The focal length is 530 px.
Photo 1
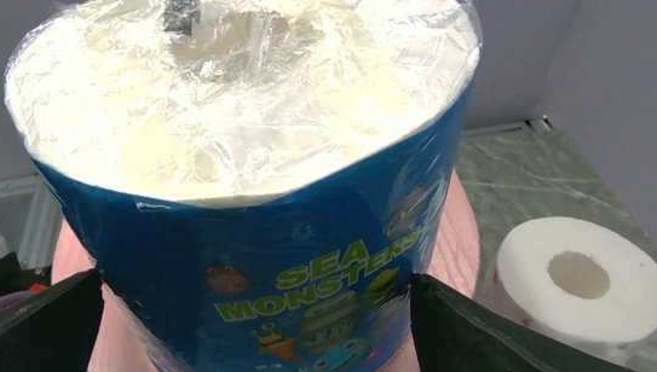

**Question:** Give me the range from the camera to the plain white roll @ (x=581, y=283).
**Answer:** Estimated at 15.3 inches.

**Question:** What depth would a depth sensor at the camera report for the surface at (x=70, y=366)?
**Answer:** 4.7 inches from the camera.

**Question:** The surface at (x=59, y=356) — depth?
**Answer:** Its depth is about 4.5 inches.

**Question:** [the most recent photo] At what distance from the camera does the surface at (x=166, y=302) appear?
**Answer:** The camera is 4.3 inches from the surface at (x=166, y=302).

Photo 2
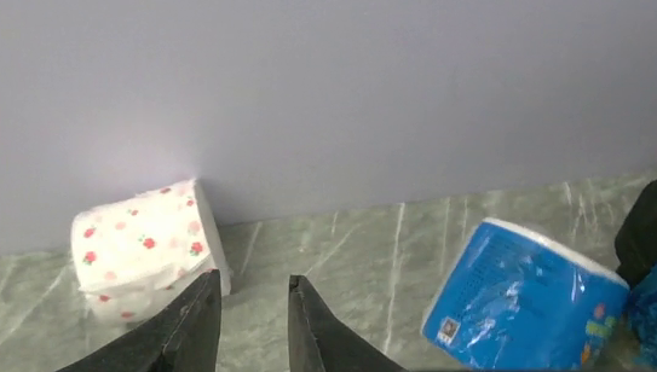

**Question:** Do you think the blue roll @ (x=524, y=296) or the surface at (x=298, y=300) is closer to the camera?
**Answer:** The surface at (x=298, y=300) is closer to the camera.

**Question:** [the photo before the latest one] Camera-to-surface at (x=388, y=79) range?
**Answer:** Maybe 4.0 inches.

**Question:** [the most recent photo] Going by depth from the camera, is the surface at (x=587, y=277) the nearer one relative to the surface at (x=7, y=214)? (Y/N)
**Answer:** Y

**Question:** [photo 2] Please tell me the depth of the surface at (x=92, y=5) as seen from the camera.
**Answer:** It's roughly 13.5 inches from the lens.

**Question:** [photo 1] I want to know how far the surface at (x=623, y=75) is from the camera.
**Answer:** 27.7 inches.

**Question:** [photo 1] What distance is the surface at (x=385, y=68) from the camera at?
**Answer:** 4.1 inches or so.

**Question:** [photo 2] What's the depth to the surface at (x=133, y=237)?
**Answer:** I'd estimate 16.9 inches.

